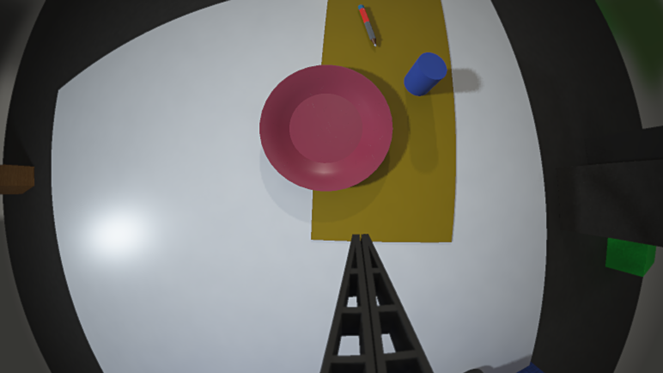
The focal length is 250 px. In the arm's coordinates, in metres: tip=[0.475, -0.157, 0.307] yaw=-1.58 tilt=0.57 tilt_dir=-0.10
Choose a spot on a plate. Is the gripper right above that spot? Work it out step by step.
Plate: at (325, 128)
Spot straight below the gripper: (335, 210)
Offset right in the picture ≈ -0.013 m
Offset up in the picture ≈ 0.122 m
Picture right, in the arm's axes = (cos(yaw), sin(yaw)) = (cos(-1.58), sin(-1.58)) = (-0.009, -1.000)
Picture up, in the arm's axes = (-sin(yaw), cos(yaw)) = (1.000, -0.009)
Move = offset right * picture right + offset up * picture up = -0.013 * (-0.009, -1.000) + 0.122 * (1.000, -0.009) = (0.122, 0.012) m
Goal = tip + move = (0.475, -0.157) + (0.122, 0.012) = (0.597, -0.145) m
Length of the move = sqrt(0.122^2 + 0.012^2) = 0.123 m
Lined up (within 0.02 m)? 0.123 >= 0.02, so no
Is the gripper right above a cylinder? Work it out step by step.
Cylinder: at (425, 74)
Spot straight below the gripper: (335, 210)
Offset right in the picture ≈ 0.124 m
Offset up in the picture ≈ 0.191 m
Picture right, in the arm's axes = (cos(yaw), sin(yaw)) = (cos(-1.58), sin(-1.58)) = (-0.009, -1.000)
Picture up, in the arm's axes = (-sin(yaw), cos(yaw)) = (1.000, -0.009)
Move = offset right * picture right + offset up * picture up = 0.124 * (-0.009, -1.000) + 0.191 * (1.000, -0.009) = (0.190, -0.126) m
Goal = tip + move = (0.475, -0.157) + (0.190, -0.126) = (0.665, -0.283) m
Length of the move = sqrt(0.190^2 + (-0.126)^2) = 0.228 m
Lined up (within 0.02 m)? 0.228 >= 0.02, so no
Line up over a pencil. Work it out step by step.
Pencil: at (367, 24)
Spot straight below the gripper: (335, 210)
Offset right in the picture ≈ 0.058 m
Offset up in the picture ≈ 0.318 m
Picture right, in the arm's axes = (cos(yaw), sin(yaw)) = (cos(-1.58), sin(-1.58)) = (-0.009, -1.000)
Picture up, in the arm's axes = (-sin(yaw), cos(yaw)) = (1.000, -0.009)
Move = offset right * picture right + offset up * picture up = 0.058 * (-0.009, -1.000) + 0.318 * (1.000, -0.009) = (0.317, -0.061) m
Goal = tip + move = (0.475, -0.157) + (0.317, -0.061) = (0.792, -0.218) m
Length of the move = sqrt(0.317^2 + (-0.061)^2) = 0.323 m
Lined up already (within 0.02 m)? 0.323 >= 0.02, so no
